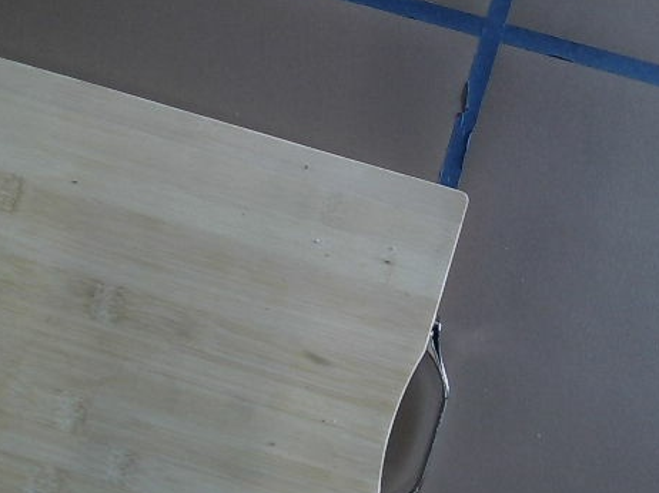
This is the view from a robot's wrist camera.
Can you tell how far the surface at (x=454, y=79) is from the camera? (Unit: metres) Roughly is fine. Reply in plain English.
Along the camera's viewing axis, the surface at (x=454, y=79) is 0.34 m out.
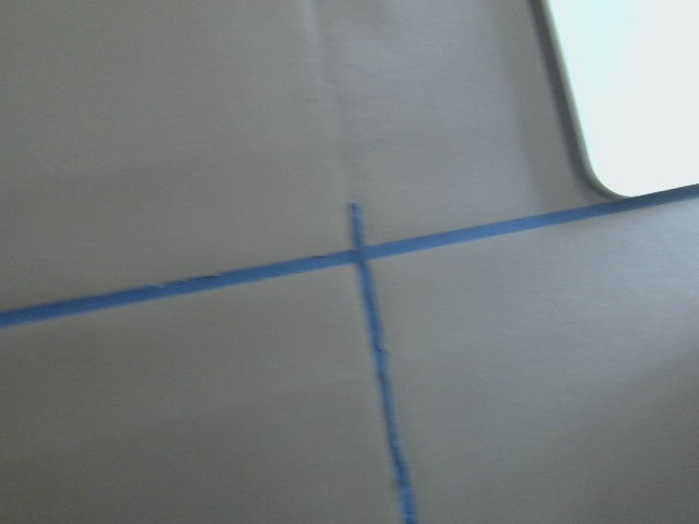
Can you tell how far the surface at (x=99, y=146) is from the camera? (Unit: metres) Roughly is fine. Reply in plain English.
Along the camera's viewing axis, the surface at (x=99, y=146) is 0.33 m out.
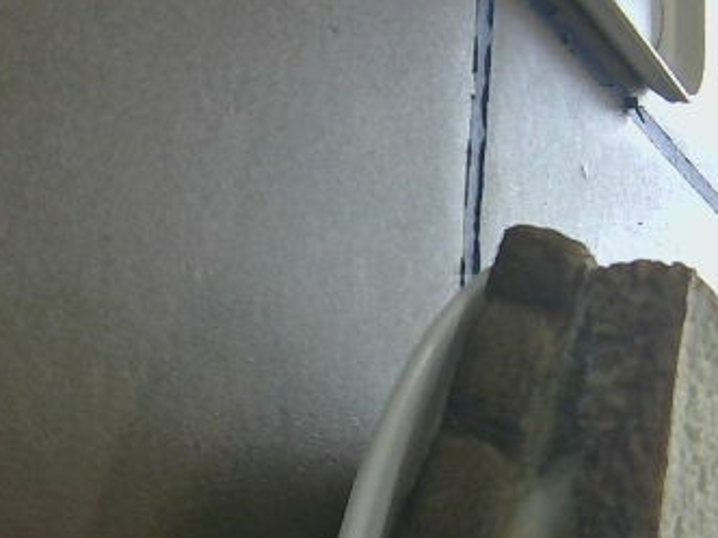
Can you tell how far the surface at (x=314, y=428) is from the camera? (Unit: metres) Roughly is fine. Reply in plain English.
Along the camera's viewing axis, the surface at (x=314, y=428) is 0.20 m out.
